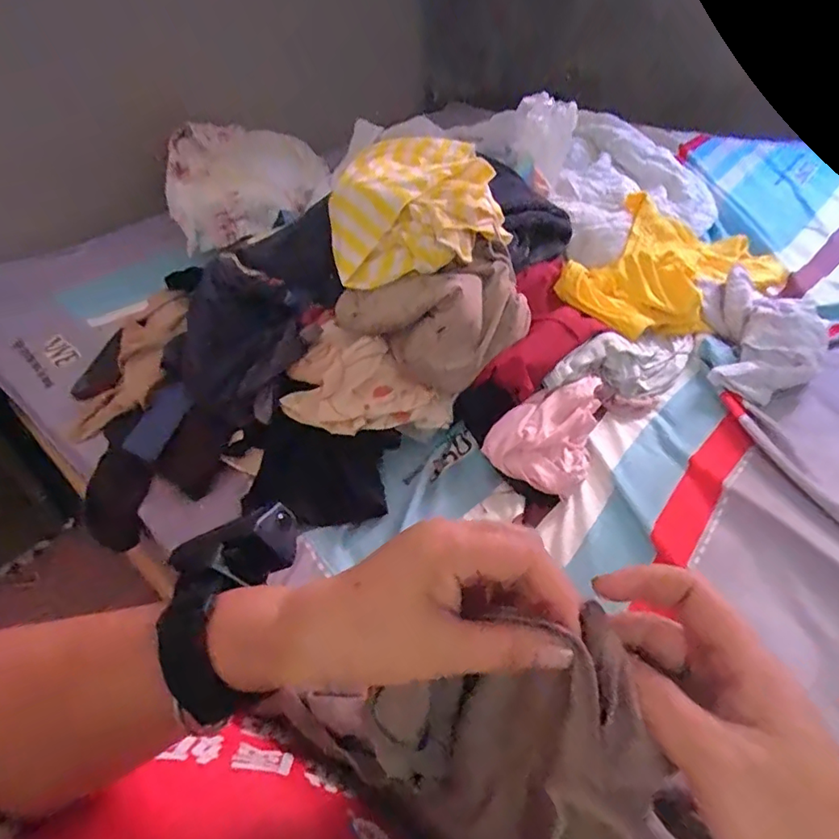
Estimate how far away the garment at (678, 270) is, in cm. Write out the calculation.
Opposite edges: (625, 197), (783, 287)
True size: about 23.5 cm
Apparent size = sqrt((783 - 625)^2 + (287 - 197)^2) = 182 px
Focal length: about 550 px
Depth = focal length * true size / apparent size = 550 * 23.5 / 182 = 71.0 cm
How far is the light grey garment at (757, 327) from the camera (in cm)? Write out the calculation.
Opposite edges: (743, 269), (743, 399)
True size: about 15.0 cm
Apparent size = 399 - 269 = 130 px
Depth = focal length * true size / apparent size = 550 * 15.0 / 130 = 63.5 cm
